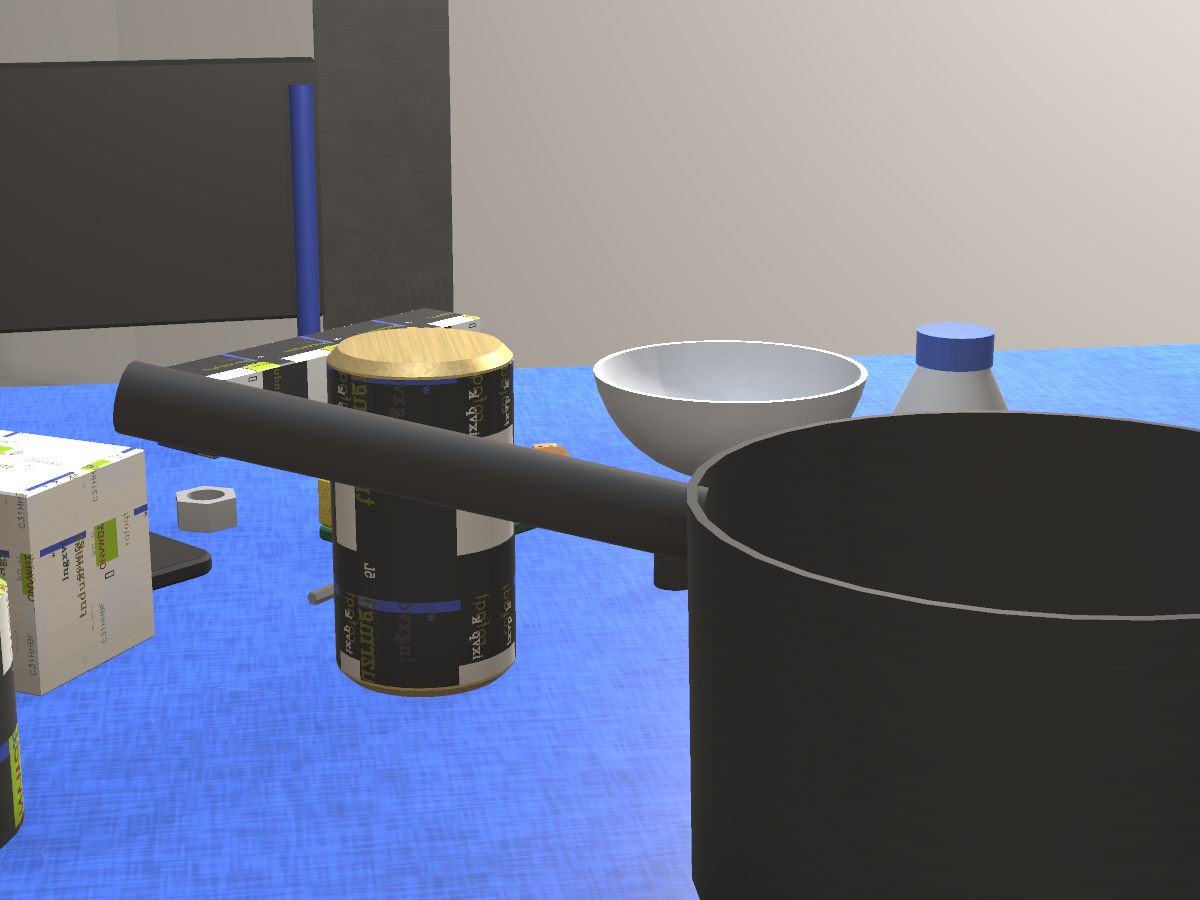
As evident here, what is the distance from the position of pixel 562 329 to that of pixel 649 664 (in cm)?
307.5

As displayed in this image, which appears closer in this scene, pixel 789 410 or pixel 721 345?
pixel 789 410

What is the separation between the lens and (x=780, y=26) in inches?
137.53

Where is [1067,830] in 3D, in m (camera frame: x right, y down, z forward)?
(0.113, 0.092, 0.510)

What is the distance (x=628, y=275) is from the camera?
3747 mm

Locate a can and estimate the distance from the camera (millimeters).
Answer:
[415,555], 733 millimeters

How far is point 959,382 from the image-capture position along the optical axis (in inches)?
31.91

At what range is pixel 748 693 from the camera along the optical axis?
552 millimetres

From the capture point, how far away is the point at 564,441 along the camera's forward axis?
1089mm

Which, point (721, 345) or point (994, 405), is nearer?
point (994, 405)

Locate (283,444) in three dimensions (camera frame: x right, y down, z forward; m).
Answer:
(-0.091, -0.002, 0.604)

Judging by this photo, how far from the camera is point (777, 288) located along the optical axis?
360.7 cm

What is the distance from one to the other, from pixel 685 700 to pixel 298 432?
209 mm

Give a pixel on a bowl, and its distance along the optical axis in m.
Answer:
(721, 378), 1.096 m

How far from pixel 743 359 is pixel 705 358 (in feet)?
0.065

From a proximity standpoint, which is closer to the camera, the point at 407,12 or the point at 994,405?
the point at 994,405

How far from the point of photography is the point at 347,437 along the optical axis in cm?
60.3

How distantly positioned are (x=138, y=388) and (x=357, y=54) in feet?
10.289

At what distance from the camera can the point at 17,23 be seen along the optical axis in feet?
14.212
